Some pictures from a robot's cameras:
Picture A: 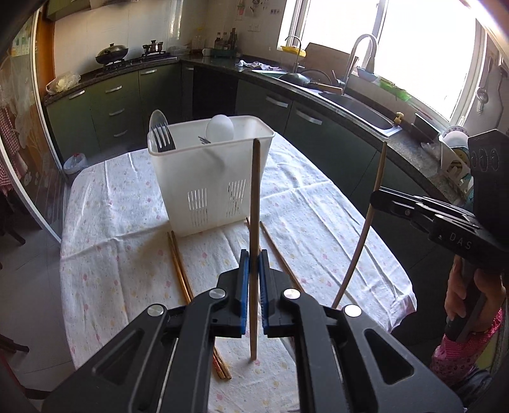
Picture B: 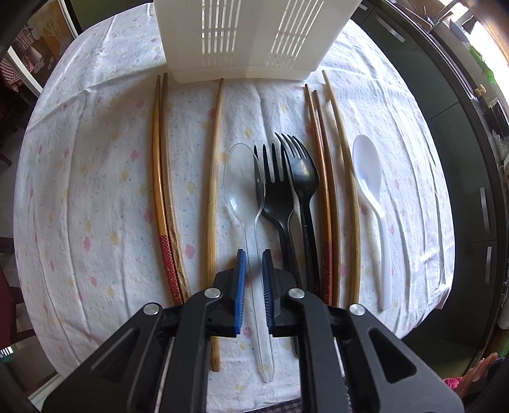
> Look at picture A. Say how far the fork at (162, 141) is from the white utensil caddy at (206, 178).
6.9 centimetres.
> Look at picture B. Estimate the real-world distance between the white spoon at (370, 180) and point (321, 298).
10.8 centimetres.
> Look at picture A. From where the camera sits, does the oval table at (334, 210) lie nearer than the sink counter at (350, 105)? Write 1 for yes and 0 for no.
1
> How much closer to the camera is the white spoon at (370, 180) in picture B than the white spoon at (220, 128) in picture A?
7.6 centimetres.
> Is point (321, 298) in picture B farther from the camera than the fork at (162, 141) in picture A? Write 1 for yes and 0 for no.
0
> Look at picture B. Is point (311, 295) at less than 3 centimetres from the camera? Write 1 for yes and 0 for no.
0
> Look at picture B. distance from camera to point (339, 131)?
15.4 centimetres.
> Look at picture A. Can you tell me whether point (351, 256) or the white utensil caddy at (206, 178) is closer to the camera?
The white utensil caddy at (206, 178).
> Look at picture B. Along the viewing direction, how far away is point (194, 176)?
13.2 centimetres.
